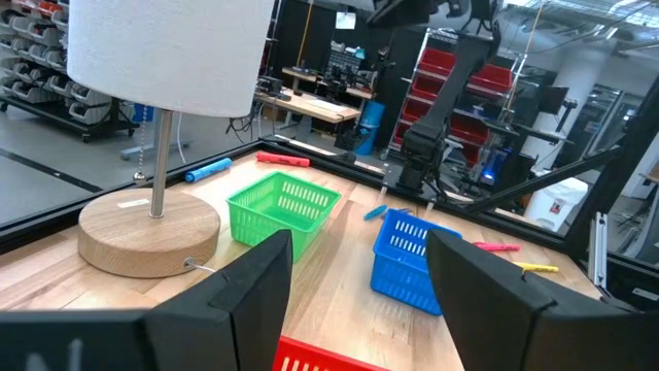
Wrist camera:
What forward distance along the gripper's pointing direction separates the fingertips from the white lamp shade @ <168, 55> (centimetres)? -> Around 18.5 centimetres
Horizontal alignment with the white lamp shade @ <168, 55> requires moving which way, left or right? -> Left
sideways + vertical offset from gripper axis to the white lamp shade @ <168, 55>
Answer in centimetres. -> Left: 14.0 centimetres / up: 6.6 centimetres
